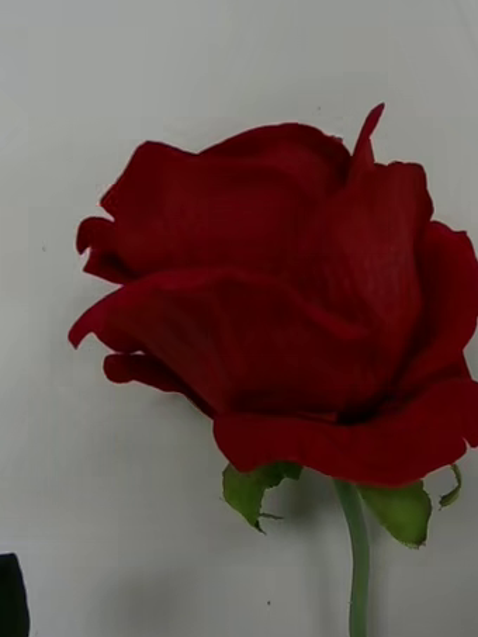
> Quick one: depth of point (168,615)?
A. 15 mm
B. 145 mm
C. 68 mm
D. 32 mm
B
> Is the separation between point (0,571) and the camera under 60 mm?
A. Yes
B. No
B
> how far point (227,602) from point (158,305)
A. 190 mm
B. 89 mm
B
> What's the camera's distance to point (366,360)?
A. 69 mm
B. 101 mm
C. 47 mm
B
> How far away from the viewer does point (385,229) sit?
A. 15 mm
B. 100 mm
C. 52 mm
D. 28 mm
B
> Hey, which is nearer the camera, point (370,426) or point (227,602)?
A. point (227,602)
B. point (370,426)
B
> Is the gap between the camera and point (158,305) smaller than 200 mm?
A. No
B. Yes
B
